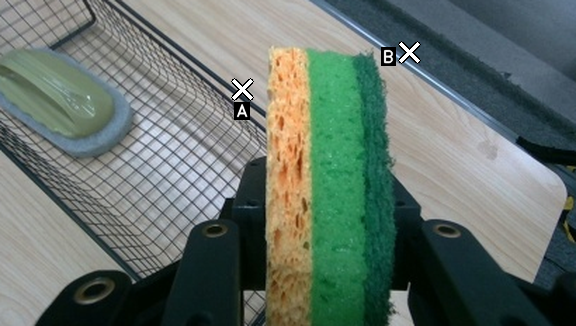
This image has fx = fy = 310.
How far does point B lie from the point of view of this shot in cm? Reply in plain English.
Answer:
Depth: 127.8 cm.
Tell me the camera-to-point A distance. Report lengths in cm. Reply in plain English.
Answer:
Looks like 35.6 cm.
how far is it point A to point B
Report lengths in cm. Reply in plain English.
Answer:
approx 114.6 cm
